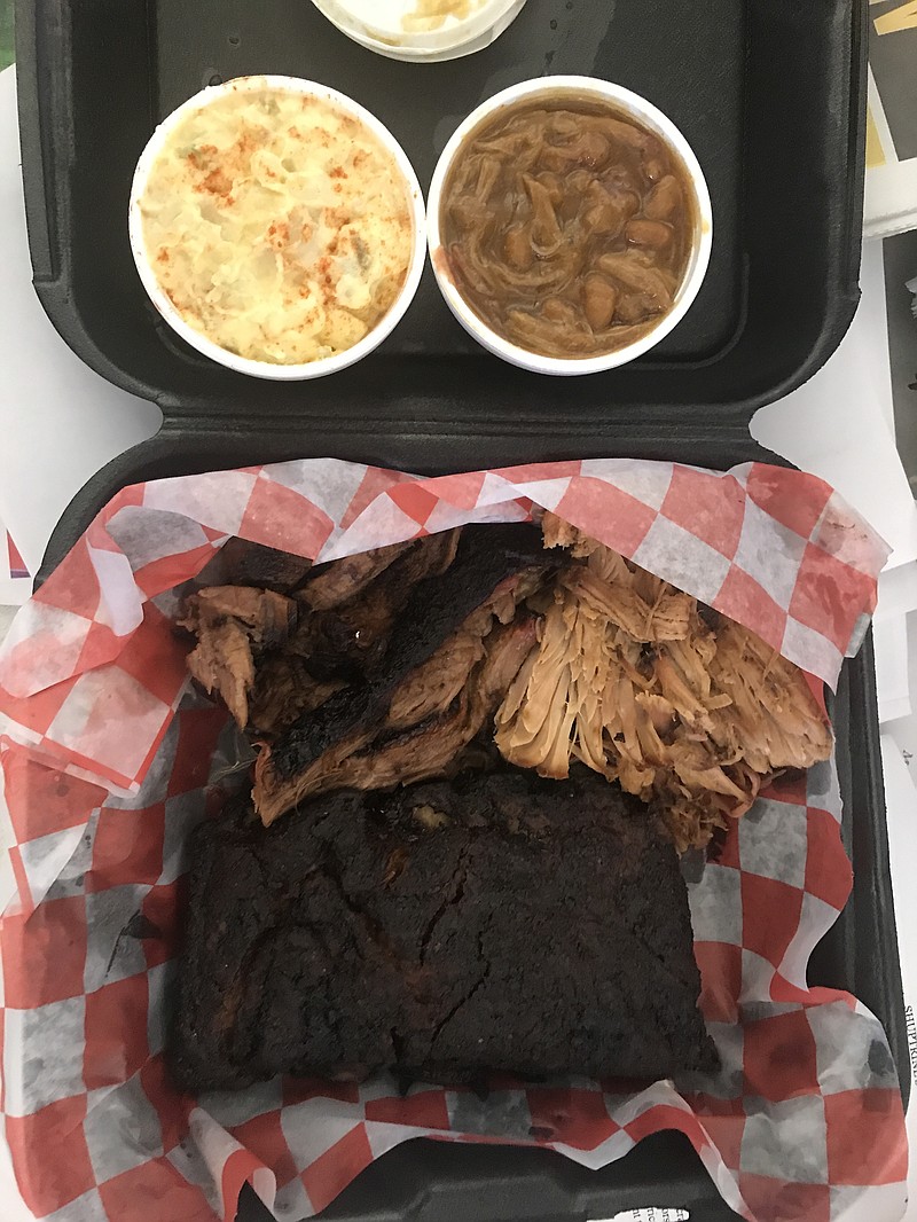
### How far into the scene is the white paper cup at <200, 335>, counting from the camera? (Unit: mm)
297 mm

### Straight-line distance, the white paper cup at <200, 335> to the barbecue meat portion at <440, 940>? (Unit: mm)
168 mm

### distance from pixel <669, 76> to the pulled pork at <656, 696>? (Unit: mm)
187 mm

### Which is closer to the camera if you compare pixel <669, 76> and pixel <339, 1017>?
pixel <339, 1017>

### depth of the barbecue meat portion at <440, 940>
(Unit: mm)
306 mm

### Depth reading at the pulled pork at <656, 696>? (Unit: mm)
326 mm

### is the camera less than 200 mm away from pixel <780, 194>
no

### Now find how far pixel <780, 194> is from pixel <339, 1017>. (Unit: mm)
261 mm

